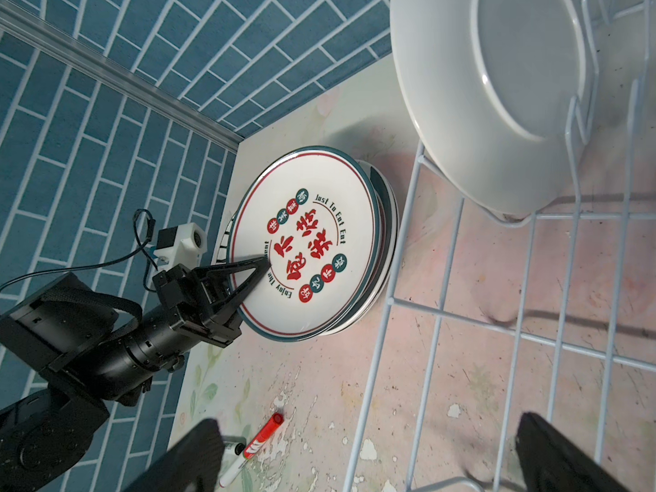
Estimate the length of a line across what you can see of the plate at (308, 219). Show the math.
Actual size ≈ 20.7 cm
Edge pixels: (283, 156), (326, 328)
Apparent size = √((326 - 283)² + (328 - 156)²) = 177 px
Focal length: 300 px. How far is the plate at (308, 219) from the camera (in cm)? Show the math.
Distance = focal length · actual size / apparent size = 300 · 20.7 / 177 = 35.1 cm
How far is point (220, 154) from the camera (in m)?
0.74
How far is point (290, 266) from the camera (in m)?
0.36
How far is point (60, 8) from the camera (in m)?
0.48
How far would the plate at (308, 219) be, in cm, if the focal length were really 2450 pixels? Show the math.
Distance = focal length · actual size / apparent size = 2450 · 20.7 / 177 = 286.5 cm
